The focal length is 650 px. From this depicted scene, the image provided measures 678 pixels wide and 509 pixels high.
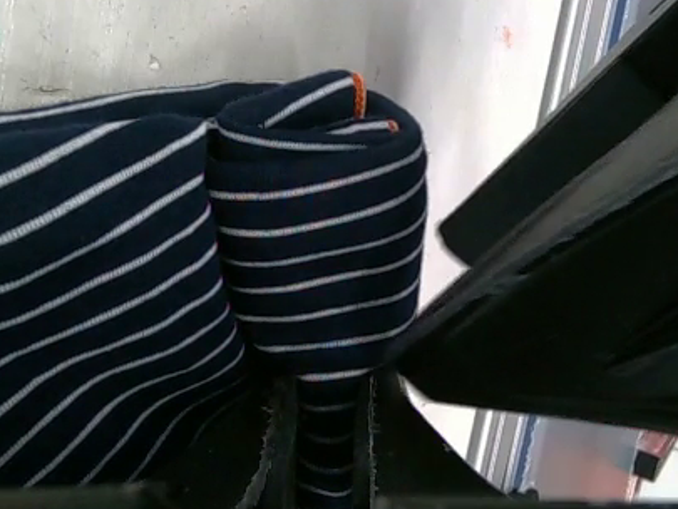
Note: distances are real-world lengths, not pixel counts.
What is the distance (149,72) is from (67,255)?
3.6cm

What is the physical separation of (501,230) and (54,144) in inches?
4.11

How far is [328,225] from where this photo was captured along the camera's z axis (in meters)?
0.109

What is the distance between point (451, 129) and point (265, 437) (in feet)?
0.448

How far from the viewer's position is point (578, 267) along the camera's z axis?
0.302 feet

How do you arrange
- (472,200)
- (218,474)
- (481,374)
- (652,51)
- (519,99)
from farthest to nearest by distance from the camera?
(519,99) > (472,200) > (652,51) > (481,374) > (218,474)

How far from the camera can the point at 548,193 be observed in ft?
0.497

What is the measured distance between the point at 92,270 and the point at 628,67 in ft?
0.377

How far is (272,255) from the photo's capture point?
110 mm

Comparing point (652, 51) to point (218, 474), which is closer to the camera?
point (218, 474)

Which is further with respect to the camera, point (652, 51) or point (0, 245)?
point (652, 51)

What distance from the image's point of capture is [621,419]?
101 millimetres

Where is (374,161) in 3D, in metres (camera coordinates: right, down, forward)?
(0.006, -0.015, 0.108)

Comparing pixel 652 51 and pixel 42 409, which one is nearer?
pixel 42 409

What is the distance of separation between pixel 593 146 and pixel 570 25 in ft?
0.495

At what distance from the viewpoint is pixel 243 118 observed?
0.108 meters

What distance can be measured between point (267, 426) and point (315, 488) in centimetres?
3.5

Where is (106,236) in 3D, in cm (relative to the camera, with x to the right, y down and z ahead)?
(-3.3, -0.3, 9.6)

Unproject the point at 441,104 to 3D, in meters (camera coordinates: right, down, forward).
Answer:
(0.031, -0.046, 0.197)

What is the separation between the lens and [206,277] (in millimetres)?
109

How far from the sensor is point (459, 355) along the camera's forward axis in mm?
105

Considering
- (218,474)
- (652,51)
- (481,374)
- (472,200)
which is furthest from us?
(472,200)

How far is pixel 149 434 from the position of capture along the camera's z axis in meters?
0.114
